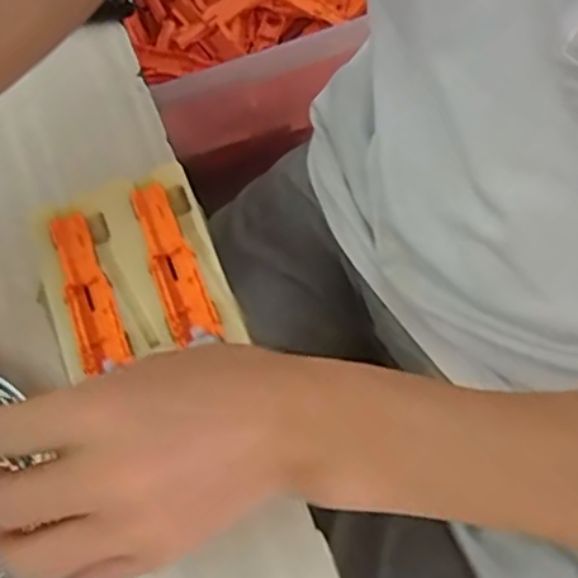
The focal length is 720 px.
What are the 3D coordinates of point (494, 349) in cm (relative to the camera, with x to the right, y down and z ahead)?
(11.5, 3.3, 42.5)

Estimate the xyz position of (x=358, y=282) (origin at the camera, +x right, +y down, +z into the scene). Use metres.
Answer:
(0.046, -0.006, 0.505)

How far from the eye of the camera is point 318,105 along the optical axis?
0.521 meters

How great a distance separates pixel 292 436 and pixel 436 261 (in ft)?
0.599

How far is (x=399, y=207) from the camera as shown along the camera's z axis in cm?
42.3

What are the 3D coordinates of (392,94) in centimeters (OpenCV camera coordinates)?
(5.5, -10.7, 39.4)

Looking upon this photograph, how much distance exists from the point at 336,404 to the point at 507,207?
15.8 centimetres

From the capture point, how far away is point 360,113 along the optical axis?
48.5cm

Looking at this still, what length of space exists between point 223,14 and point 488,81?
479 mm

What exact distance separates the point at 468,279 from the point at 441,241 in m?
0.026

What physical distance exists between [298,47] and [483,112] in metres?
0.226

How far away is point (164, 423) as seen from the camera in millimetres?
258

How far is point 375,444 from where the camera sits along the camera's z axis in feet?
0.903

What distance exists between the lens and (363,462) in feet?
0.906

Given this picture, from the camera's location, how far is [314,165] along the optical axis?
0.506m

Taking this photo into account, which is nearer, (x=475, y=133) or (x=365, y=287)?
(x=475, y=133)

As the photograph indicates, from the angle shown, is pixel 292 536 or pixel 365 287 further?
pixel 365 287

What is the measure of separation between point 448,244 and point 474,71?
0.338 ft

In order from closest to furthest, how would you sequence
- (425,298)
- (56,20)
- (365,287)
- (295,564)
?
1. (56,20)
2. (295,564)
3. (425,298)
4. (365,287)

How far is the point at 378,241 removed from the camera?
1.508 ft

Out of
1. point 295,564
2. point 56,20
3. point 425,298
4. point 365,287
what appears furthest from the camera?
point 365,287

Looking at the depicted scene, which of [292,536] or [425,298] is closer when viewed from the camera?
[292,536]

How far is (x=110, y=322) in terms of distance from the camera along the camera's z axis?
36.4 centimetres
